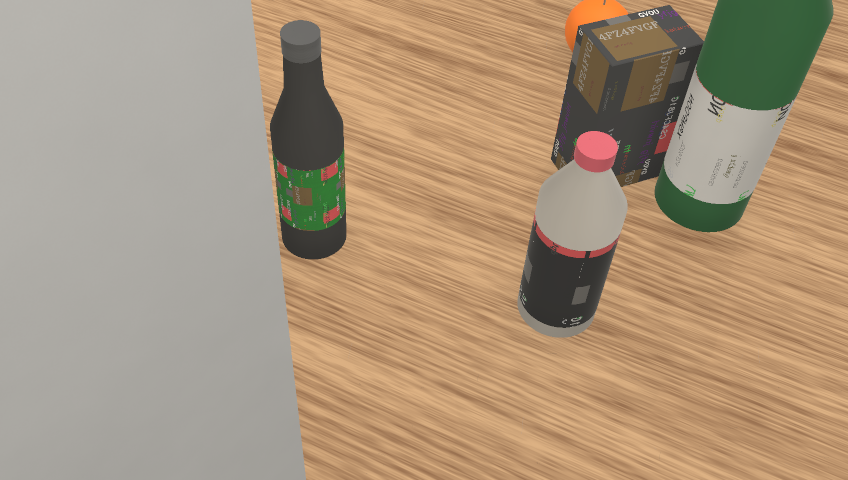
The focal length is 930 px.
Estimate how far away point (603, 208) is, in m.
0.696
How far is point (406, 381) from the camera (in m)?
0.770
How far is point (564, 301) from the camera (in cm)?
76.6
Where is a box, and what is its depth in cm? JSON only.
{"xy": [628, 88], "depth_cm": 81.7}
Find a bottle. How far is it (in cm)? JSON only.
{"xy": [308, 150], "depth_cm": 74.5}
